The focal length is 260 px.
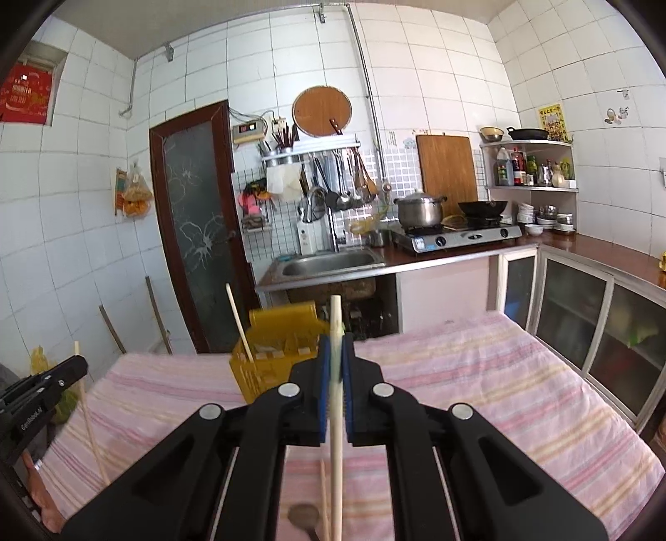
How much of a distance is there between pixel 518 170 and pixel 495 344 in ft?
5.319

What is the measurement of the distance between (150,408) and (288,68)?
1.894 metres

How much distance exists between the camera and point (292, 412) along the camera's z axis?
0.232ft

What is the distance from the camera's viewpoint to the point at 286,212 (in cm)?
155.7

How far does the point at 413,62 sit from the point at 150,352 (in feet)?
9.378

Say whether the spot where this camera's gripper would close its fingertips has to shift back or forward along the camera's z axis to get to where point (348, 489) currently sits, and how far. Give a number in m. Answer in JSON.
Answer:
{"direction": "forward", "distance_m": 0.098}

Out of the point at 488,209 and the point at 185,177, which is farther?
the point at 185,177

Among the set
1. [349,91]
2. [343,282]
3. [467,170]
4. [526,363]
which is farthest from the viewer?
[467,170]

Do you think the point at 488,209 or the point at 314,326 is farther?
the point at 488,209

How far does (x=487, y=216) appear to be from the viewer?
1.231 metres

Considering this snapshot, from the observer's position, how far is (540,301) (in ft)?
3.795

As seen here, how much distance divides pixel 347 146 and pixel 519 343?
54.99 inches

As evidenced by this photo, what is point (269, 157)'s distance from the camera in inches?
54.08

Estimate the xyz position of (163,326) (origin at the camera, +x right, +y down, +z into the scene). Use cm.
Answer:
(-137.5, 42.9, 171.0)

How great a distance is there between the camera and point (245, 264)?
1.643m

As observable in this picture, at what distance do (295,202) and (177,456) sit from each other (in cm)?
158.3

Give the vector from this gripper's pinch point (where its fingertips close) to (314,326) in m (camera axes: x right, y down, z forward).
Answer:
(-0.033, 0.048, 0.269)

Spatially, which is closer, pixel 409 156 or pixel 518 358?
pixel 518 358

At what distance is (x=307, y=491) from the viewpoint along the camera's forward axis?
229mm

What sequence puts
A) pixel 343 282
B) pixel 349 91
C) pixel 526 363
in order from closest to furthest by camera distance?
pixel 526 363 < pixel 343 282 < pixel 349 91

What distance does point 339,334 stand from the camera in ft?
0.408

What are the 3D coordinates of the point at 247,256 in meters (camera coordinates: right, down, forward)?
(-0.575, -0.108, 1.627)

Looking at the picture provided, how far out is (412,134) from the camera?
1479 mm

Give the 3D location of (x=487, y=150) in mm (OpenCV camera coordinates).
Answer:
(1141, -913, 1505)

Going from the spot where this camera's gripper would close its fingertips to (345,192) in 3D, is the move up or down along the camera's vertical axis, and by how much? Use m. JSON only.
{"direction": "up", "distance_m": 0.512}

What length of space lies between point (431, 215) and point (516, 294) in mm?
698

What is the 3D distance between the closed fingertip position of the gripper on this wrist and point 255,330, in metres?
0.295
